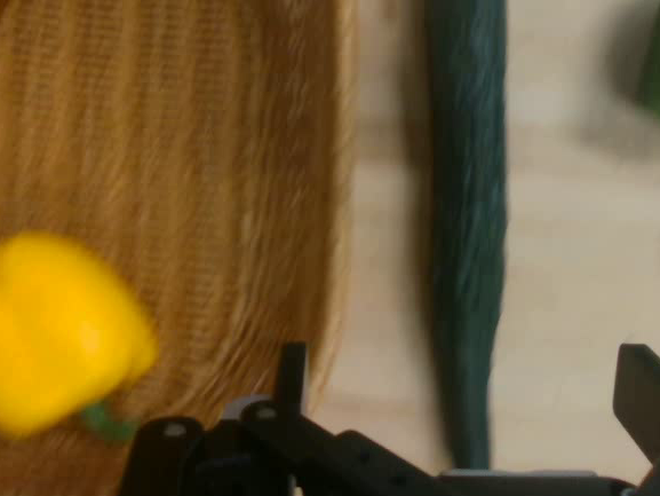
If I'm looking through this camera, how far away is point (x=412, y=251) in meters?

0.334m

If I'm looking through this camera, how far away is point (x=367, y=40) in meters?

0.342m

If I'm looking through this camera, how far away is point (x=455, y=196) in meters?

0.311m

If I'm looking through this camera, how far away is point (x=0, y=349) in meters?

0.261m

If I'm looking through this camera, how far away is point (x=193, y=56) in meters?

0.340m

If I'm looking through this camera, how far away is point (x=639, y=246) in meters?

0.330m

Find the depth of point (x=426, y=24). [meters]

0.338m

